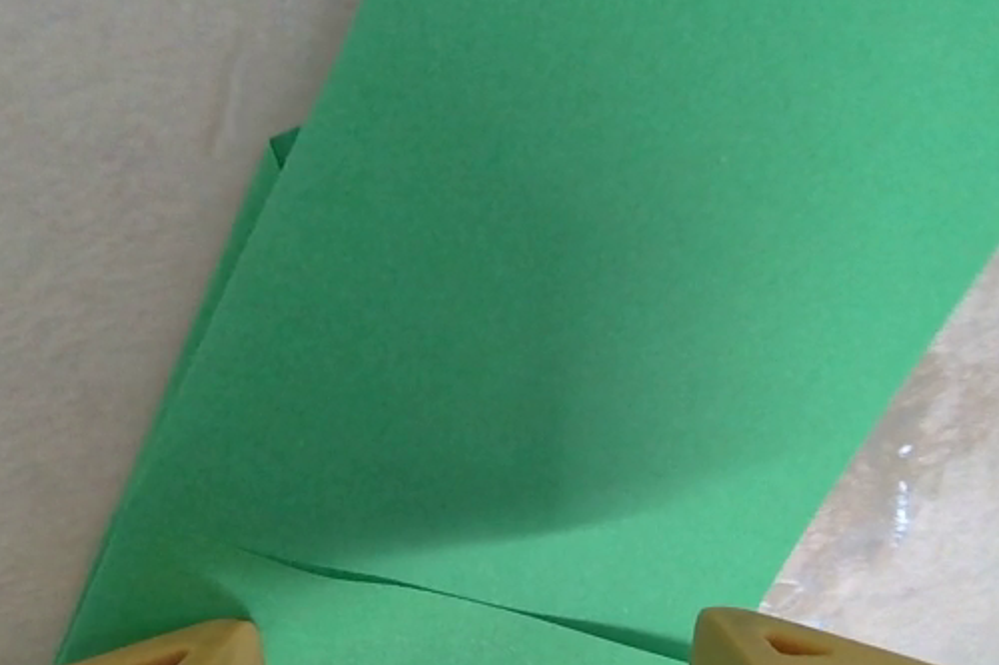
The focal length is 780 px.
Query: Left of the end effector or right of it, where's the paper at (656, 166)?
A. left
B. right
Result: B. right
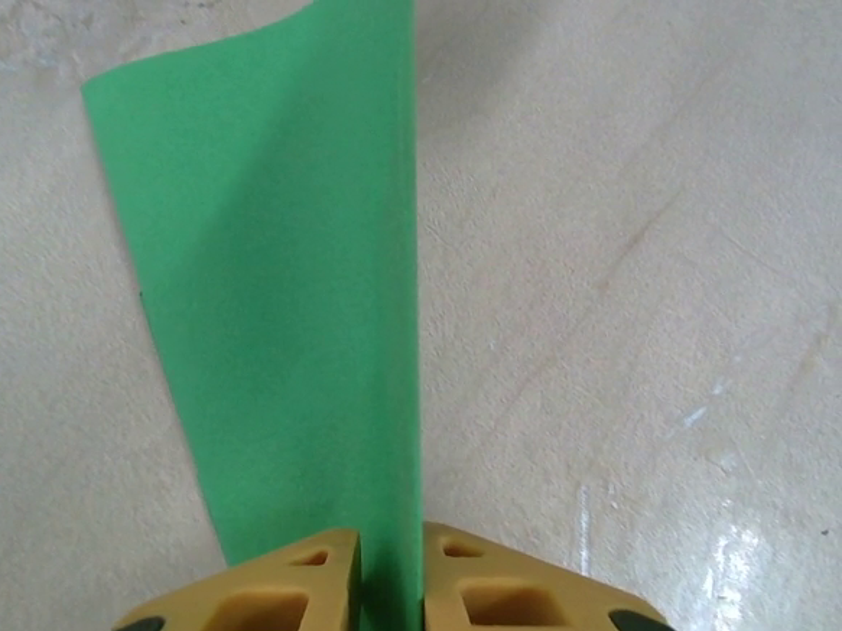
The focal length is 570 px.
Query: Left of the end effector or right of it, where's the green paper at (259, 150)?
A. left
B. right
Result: A. left
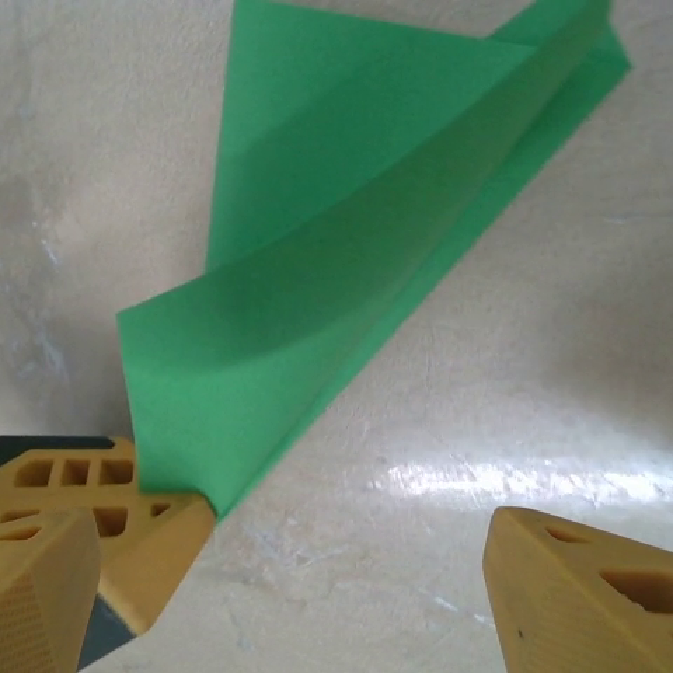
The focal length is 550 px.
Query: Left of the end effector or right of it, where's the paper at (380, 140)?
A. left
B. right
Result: B. right
